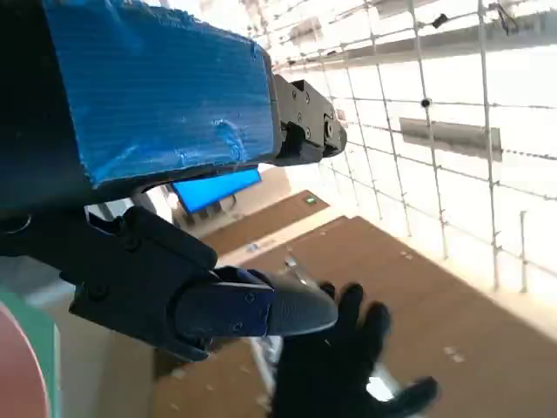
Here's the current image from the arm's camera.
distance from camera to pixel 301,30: 13.5 ft
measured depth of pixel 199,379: 8.5 ft
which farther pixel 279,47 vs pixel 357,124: pixel 279,47
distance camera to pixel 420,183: 11.5 ft
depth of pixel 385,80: 10.7 ft
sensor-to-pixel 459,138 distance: 9.2 ft
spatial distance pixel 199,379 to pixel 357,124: 10.3 ft
